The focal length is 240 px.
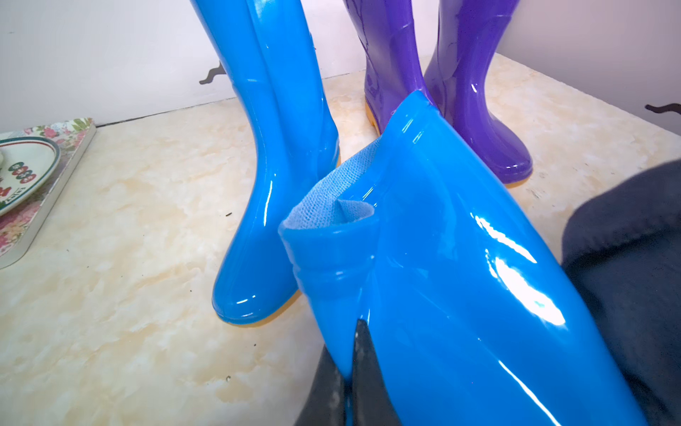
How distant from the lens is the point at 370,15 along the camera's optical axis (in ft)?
0.898

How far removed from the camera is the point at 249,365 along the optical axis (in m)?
0.195

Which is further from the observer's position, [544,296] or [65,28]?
[65,28]

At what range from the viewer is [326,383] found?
0.066m

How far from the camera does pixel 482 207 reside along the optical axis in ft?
0.362

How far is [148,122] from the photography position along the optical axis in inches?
17.75

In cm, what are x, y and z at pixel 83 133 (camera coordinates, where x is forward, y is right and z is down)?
(41.1, -45.0, -11.5)

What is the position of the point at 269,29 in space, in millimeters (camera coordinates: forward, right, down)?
(188, -58, -130)

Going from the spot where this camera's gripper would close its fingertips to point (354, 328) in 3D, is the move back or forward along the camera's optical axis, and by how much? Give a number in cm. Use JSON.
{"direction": "back", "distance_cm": 2.7}

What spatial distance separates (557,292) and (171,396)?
0.855 feet

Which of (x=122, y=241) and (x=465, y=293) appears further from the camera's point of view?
(x=122, y=241)

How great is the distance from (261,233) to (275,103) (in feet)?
0.341

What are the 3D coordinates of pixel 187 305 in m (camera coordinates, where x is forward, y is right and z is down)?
(0.228, -0.149, 0.091)

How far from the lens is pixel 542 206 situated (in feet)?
0.940

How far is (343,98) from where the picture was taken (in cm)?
47.5

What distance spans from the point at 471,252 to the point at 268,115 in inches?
6.85

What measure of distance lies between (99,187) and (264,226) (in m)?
0.311

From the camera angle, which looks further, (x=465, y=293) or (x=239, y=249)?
(x=239, y=249)

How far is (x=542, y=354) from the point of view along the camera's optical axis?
0.317ft

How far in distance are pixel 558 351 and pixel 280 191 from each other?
0.199m

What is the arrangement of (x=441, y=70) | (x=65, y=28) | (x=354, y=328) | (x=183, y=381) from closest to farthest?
(x=354, y=328), (x=183, y=381), (x=441, y=70), (x=65, y=28)

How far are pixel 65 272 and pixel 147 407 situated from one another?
0.182 meters

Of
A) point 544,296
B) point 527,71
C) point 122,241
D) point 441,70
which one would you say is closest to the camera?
point 544,296

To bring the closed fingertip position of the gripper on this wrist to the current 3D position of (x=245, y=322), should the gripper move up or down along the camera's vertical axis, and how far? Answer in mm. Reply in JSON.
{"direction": "down", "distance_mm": 41}

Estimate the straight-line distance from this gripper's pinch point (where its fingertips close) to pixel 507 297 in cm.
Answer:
7.1

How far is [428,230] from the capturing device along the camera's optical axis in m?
0.114

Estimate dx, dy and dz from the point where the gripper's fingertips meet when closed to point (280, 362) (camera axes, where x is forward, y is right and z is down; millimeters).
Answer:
(101, -52, 71)
